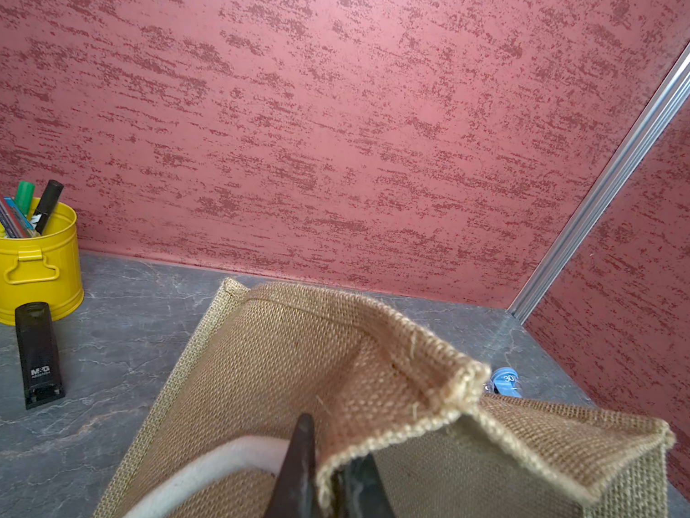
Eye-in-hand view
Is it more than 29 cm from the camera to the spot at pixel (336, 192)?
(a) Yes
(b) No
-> (a)
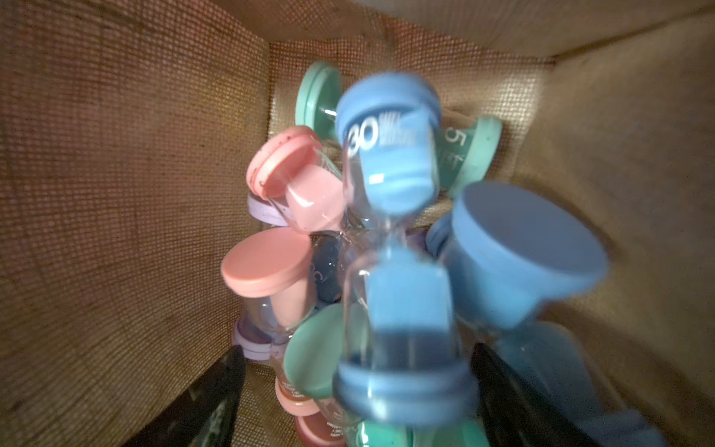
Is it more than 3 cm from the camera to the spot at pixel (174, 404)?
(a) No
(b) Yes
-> (b)
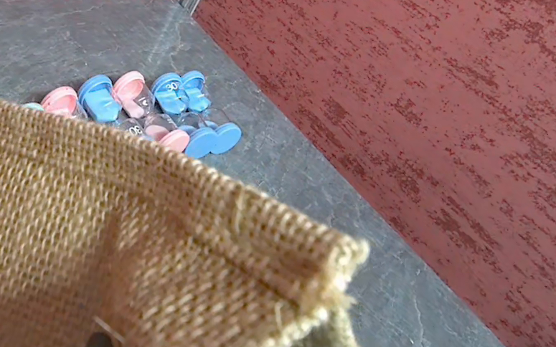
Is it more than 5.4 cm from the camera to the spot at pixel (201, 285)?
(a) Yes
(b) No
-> (a)
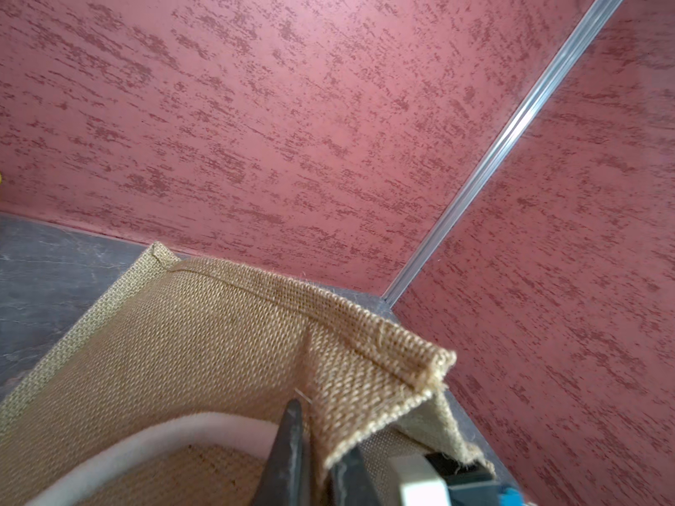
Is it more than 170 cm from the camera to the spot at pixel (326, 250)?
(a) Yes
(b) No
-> (b)
